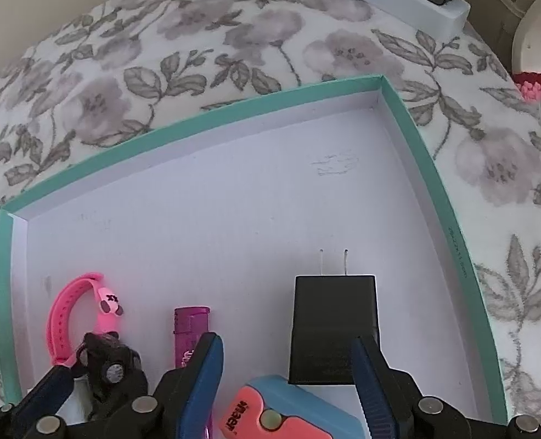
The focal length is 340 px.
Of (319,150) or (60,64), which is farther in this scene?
(60,64)

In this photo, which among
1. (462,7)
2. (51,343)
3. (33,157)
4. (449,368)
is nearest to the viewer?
(449,368)

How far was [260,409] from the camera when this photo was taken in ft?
0.460

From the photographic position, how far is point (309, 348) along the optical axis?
140mm

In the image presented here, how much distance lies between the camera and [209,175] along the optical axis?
21.0cm

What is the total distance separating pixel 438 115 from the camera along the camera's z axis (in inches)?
8.14

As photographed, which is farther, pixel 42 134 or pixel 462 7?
pixel 42 134

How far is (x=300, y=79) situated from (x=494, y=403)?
240mm

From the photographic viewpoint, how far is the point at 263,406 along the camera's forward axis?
0.141m

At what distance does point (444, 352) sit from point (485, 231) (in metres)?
0.078

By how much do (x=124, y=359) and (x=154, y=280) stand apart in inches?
2.11

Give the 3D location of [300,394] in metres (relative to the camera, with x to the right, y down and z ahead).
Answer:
(0.014, 0.083, 0.145)

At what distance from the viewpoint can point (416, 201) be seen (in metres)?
0.186

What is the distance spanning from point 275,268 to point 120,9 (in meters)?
0.358

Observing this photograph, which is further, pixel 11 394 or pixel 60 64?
pixel 60 64

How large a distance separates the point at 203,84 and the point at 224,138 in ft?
0.213

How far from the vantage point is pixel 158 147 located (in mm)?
206

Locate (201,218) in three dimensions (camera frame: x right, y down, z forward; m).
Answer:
(-0.042, -0.001, 0.201)

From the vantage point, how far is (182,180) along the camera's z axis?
0.697 ft

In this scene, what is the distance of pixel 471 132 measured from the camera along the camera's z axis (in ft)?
0.653

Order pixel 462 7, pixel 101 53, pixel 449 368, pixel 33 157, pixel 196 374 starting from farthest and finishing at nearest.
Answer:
pixel 101 53 > pixel 33 157 > pixel 462 7 > pixel 449 368 > pixel 196 374

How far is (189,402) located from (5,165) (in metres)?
0.326

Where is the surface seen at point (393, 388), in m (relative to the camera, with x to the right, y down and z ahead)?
(0.032, 0.044, 0.077)
